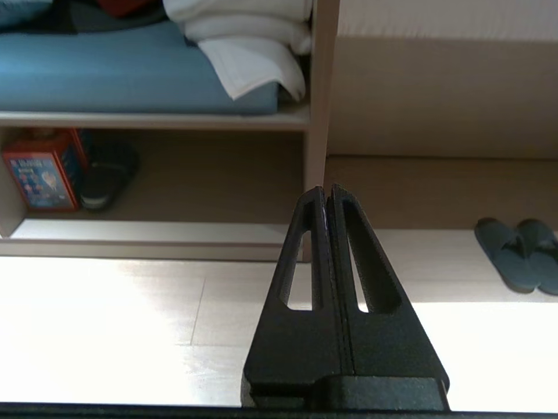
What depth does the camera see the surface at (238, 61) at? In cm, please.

73.1 centimeters

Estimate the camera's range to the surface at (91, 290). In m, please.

0.975 meters

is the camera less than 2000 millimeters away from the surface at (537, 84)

Yep

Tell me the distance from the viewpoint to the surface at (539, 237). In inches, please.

40.3 inches

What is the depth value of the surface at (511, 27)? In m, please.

0.618 meters

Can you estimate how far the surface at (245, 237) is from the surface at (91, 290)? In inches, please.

16.3 inches

